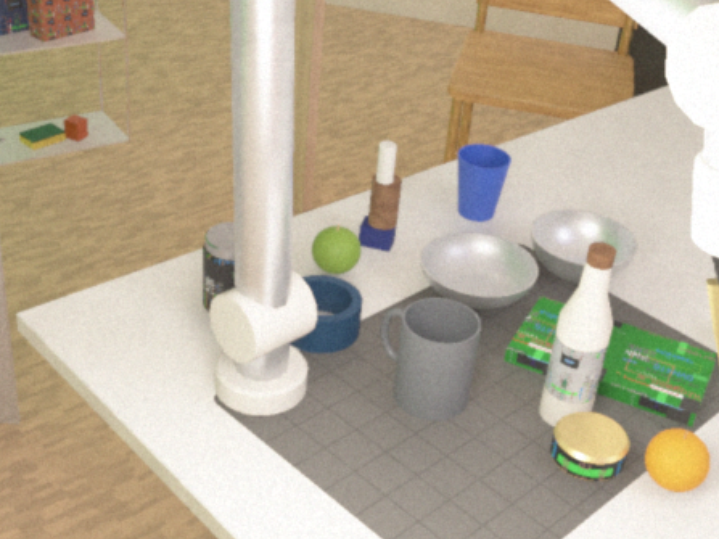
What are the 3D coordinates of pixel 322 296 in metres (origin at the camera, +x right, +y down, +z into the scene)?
(-0.047, 0.035, 1.432)

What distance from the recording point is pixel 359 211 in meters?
1.668

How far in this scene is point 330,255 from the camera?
148.3cm

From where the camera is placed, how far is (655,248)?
5.405ft

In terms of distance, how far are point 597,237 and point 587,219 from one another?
0.097 ft

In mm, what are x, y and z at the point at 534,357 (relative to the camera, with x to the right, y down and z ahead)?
(217, 109, 1361)

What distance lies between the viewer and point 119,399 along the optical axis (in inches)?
50.09

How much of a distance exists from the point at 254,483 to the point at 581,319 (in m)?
0.394

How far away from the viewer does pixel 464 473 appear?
121.1cm

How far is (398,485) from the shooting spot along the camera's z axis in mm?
1189

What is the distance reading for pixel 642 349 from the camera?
139.1 cm

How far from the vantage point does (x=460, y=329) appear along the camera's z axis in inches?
51.32

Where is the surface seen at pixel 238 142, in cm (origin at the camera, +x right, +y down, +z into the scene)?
(-12.0, -12.7, 111.7)

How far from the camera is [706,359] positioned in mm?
1385

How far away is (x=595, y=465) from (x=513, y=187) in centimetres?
67.1

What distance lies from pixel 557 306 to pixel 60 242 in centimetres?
162.8
